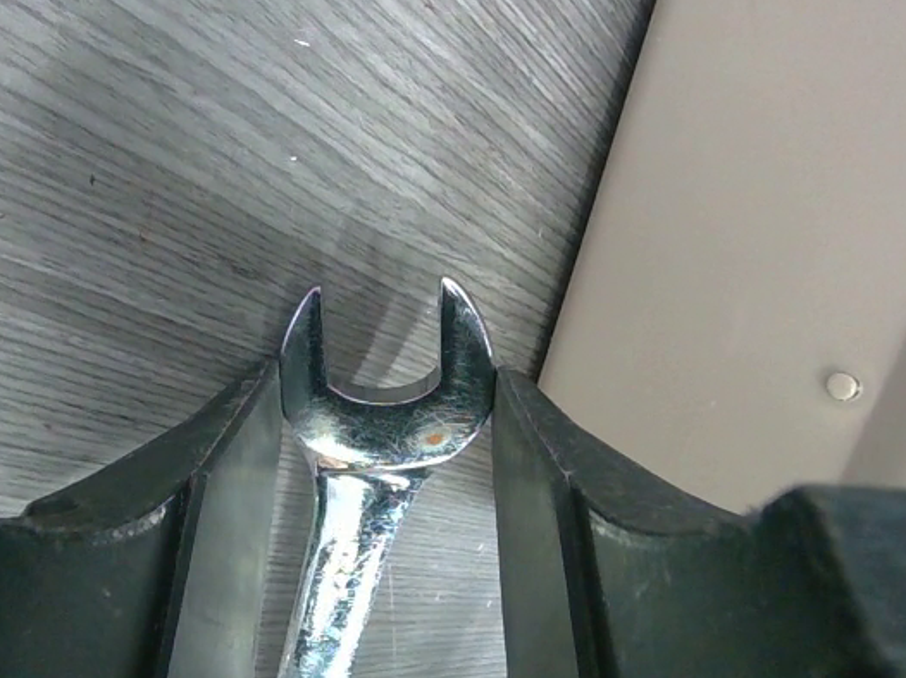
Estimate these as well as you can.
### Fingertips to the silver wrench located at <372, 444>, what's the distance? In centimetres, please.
1.5

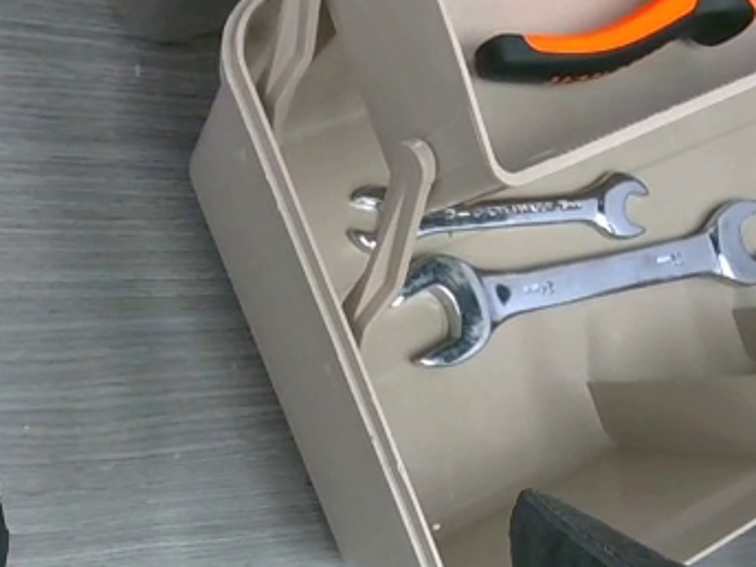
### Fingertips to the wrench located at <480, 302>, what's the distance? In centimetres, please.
25.1

